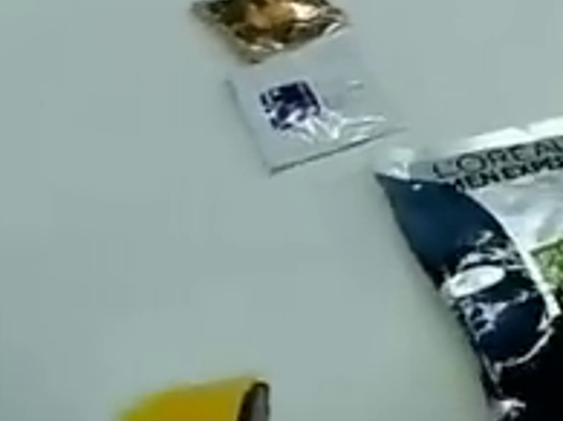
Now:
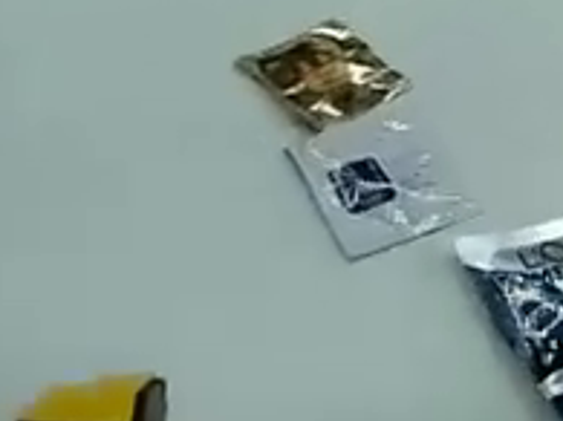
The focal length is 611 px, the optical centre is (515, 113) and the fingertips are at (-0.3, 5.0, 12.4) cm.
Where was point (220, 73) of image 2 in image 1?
[174, 18]
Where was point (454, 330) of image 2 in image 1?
[365, 237]
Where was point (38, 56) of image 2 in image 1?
[15, 18]
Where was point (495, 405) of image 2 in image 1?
[397, 309]
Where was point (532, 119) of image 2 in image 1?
[466, 47]
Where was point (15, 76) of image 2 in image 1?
out of view
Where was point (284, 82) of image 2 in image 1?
[231, 20]
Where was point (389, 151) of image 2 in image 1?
[321, 76]
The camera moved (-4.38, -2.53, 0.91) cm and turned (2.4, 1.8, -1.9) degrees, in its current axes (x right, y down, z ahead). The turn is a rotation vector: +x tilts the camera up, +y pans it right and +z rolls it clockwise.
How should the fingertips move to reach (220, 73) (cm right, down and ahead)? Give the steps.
Match in image 1: (174, 18)
Lens distortion: too large to triangulate
Depth by eye ~ 26.6 cm
Right of the camera ~ -14.0 cm
Down from the camera ~ -1.9 cm
From the fingertips = (right, down, depth) - fingertips = (-14.0, -1.9, 26.6) - (-0.3, 5.0, 12.4) = (-13.7, -6.9, 14.2) cm
Between the fingers? no
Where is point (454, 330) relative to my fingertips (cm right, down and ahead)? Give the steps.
Match in image 1: (365, 237)
Lens distortion: small
Corrected for the turn = (365, 237) rotated by (-2.4, -1.8, 1.9) degrees = (338, 260)
Disparity in x = 338 - 454 = -116 px
Pixels from centre = 338 - 515 = -177 px
Depth = (focal length * move right - pixels from centre * move ahead) / disparity = (611 * (-4.38) - (-177) * 0.91) / (-116) = (-2676.18 - (-161.07)) / (-116) = -2515.11 / (-116) = 21.7 cm
Right of the camera ~ -2.3 cm
Down from the camera ~ 8.1 cm
From the fingertips = (right, down, depth) - fingertips = (-2.3, 8.1, 21.7) - (-0.3, 5.0, 12.4) = (-2.0, 3.1, 9.3) cm
Between the fingers? no
